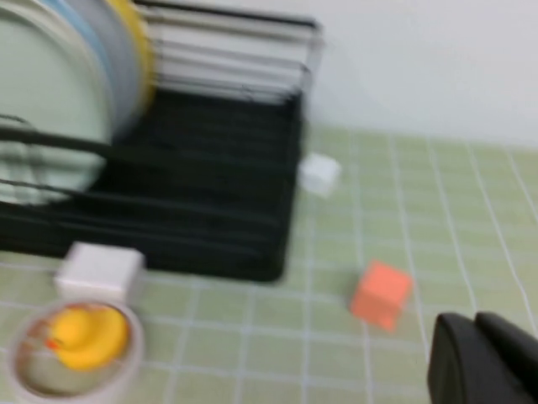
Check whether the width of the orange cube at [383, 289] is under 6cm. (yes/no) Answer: yes
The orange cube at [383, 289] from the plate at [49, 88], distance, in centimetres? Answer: 33.9
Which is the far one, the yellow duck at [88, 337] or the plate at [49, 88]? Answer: plate
